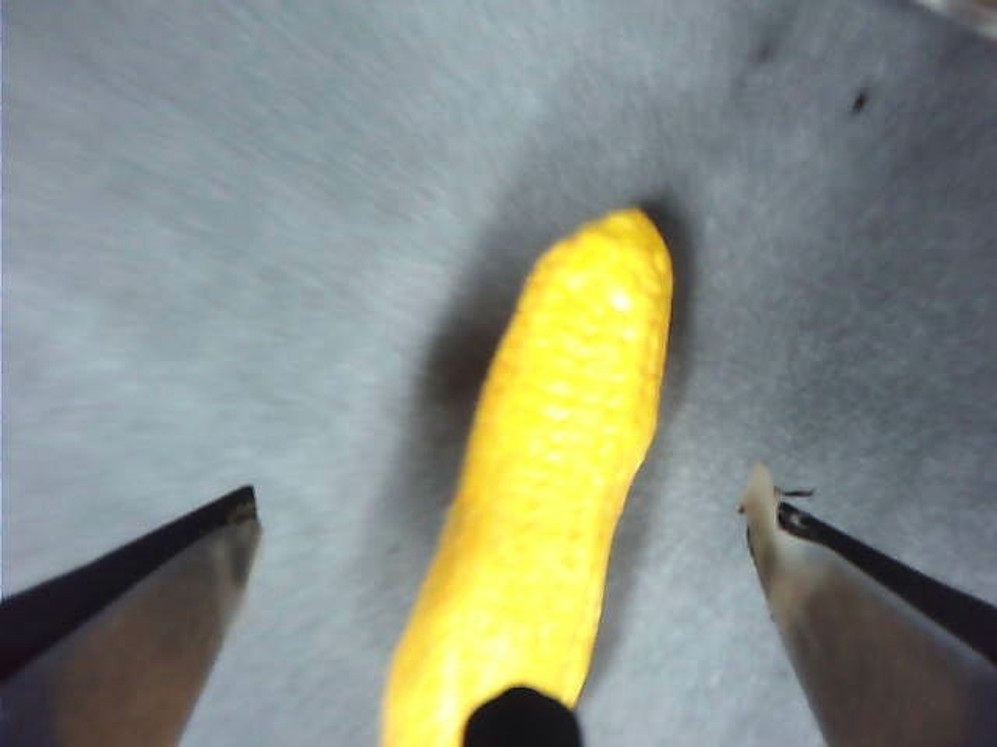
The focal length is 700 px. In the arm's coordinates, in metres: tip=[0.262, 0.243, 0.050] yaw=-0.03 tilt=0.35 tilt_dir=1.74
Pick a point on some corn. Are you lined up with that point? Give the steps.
Corn: at (553, 469)
Spot straight below the gripper: (512, 498)
Gap right in the picture: about 0.008 m
Gap up in the picture: about 0.006 m
Picture right, in the arm's axes = (cos(yaw), sin(yaw)) = (cos(-0.03), sin(-0.03)) = (1.000, -0.030)
Picture up, in the arm's axes = (-sin(yaw), cos(yaw)) = (0.030, 1.000)
Move = gap right * picture right + gap up * picture up = 0.008 * (1.000, -0.030) + 0.006 * (0.030, 1.000) = (0.008, 0.006) m
New position = tip + move = (0.262, 0.243) + (0.008, 0.006) = (0.270, 0.249) m
Length of the move = sqrt(0.008^2 + 0.006^2) = 0.010 m
Lined up (within 0.02 m)? 0.010 < 0.02, so yes
